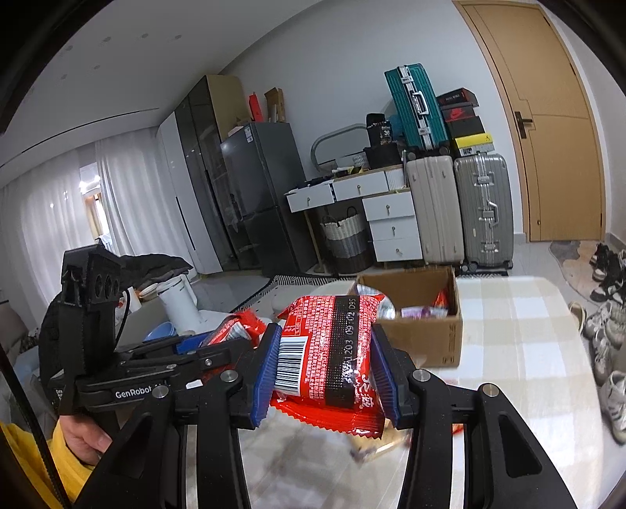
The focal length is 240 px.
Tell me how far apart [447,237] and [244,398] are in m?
1.62

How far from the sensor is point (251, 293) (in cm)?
221.3

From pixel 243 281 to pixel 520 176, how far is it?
2.92 meters

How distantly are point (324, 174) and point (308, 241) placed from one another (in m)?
0.66

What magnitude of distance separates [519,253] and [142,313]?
250.2 cm

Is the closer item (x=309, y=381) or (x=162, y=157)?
(x=309, y=381)

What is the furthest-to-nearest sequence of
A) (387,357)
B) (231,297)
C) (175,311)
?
1. (231,297)
2. (175,311)
3. (387,357)

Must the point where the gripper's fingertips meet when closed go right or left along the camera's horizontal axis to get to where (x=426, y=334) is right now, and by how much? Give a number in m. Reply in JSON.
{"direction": "right", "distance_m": 0.144}

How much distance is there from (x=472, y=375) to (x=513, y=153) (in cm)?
197.5

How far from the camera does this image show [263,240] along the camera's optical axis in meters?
2.27

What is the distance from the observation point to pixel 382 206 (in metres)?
1.57

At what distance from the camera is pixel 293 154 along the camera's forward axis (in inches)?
83.85

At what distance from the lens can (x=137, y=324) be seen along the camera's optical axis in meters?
0.92

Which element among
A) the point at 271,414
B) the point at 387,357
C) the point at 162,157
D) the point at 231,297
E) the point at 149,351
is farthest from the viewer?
the point at 162,157

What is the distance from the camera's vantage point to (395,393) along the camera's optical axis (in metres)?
0.07

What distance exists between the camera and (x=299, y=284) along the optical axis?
2.04m

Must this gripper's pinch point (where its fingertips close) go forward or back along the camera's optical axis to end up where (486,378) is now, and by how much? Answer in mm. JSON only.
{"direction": "forward", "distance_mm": 141}

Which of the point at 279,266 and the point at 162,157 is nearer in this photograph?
the point at 279,266

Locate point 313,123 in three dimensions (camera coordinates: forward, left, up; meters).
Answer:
(1.984, 0.097, 1.412)

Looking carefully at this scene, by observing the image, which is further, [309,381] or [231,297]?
[231,297]

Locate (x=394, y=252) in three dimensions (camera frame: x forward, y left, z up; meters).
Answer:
(1.689, -0.513, 0.139)

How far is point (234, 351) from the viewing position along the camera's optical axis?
14.3 cm

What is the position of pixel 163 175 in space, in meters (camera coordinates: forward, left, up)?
(2.745, 2.365, 1.416)

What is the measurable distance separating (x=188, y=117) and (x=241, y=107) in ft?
2.32

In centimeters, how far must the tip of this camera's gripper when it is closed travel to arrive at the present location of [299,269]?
206.8

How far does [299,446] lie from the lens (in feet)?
0.88

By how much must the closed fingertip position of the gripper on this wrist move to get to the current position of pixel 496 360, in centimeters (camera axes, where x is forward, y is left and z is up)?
(15.9, -27.2, -10.4)
